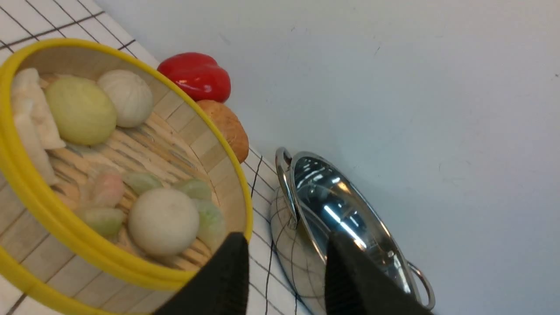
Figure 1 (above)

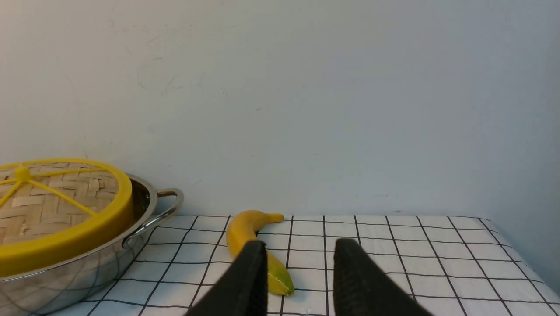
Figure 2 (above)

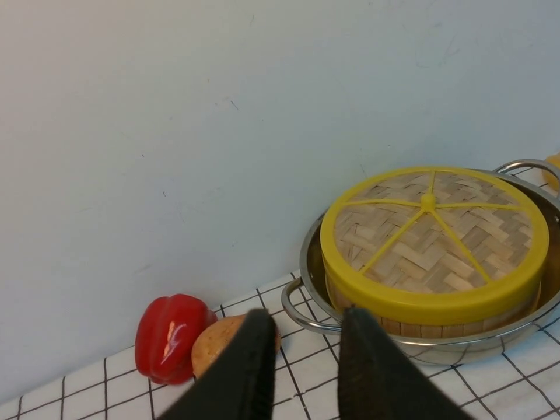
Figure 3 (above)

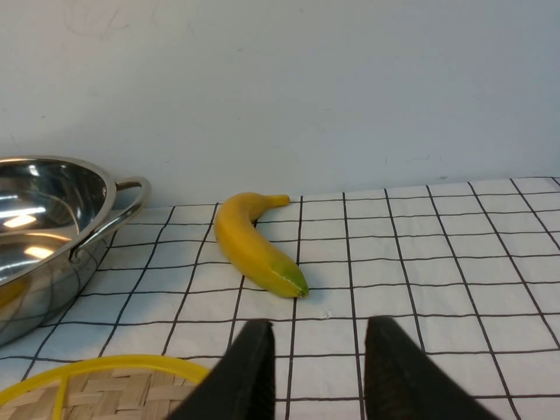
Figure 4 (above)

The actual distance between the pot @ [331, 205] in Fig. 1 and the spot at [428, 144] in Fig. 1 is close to 7 inches.
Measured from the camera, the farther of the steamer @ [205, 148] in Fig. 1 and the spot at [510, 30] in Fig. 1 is the spot at [510, 30] in Fig. 1.
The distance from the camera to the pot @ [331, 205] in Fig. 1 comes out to 24 inches.
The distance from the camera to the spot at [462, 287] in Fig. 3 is 18 inches.
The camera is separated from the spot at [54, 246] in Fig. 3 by 21 inches.
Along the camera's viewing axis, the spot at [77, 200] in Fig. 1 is 11 inches out.
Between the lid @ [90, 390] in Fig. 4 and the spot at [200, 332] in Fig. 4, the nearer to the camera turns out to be the lid @ [90, 390] in Fig. 4.
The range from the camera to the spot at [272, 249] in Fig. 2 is 20 inches.
